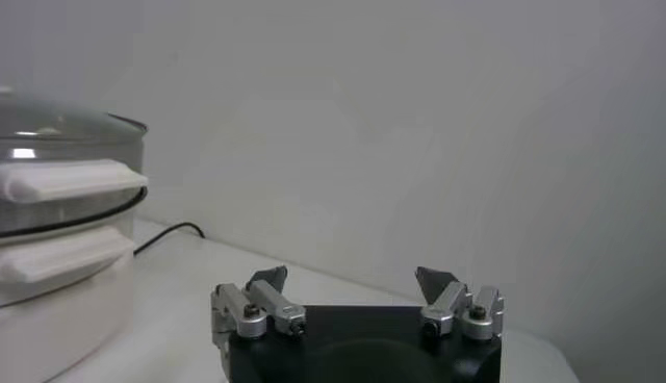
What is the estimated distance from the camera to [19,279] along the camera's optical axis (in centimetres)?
22.4

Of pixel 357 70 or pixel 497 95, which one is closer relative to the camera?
pixel 497 95

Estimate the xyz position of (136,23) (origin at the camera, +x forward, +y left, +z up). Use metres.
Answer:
(0.637, 0.378, 0.320)

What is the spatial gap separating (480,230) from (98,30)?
79.7 centimetres

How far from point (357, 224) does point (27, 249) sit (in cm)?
41.1

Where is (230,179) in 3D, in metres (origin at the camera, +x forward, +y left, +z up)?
(0.622, 0.194, 0.025)

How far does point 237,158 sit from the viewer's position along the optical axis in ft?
2.006

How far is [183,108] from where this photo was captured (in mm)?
632

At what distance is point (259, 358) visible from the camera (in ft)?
0.421

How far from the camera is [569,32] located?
0.434m

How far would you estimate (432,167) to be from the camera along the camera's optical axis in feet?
1.681

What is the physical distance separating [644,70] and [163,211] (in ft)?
2.612

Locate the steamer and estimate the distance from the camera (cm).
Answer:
(51, 301), 27.2 cm

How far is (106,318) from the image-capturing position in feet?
1.100

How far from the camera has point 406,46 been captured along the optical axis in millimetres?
497

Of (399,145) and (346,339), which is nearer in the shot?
(346,339)

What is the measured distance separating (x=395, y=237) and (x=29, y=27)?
2.861ft

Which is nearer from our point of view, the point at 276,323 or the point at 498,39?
the point at 276,323
